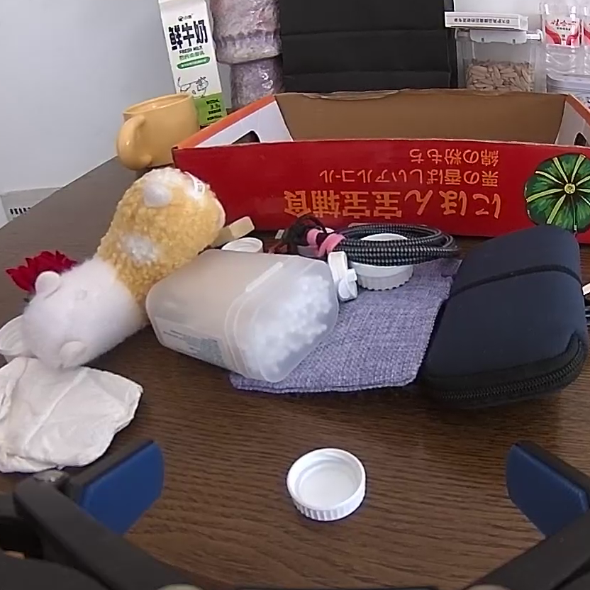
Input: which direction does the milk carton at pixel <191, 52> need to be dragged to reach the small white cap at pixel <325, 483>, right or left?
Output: right
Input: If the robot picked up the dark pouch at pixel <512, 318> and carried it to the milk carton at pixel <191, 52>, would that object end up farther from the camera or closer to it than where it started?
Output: farther
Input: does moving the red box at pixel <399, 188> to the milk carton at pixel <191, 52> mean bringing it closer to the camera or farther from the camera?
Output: farther
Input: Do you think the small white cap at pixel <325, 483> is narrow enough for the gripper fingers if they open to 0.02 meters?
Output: No
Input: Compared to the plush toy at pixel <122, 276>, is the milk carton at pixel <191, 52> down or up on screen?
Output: up
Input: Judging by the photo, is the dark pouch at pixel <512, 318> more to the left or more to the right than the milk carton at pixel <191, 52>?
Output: right
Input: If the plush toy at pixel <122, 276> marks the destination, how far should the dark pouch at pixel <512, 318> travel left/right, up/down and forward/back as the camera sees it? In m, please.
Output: left 0.194; up 0.023; forward 0.057
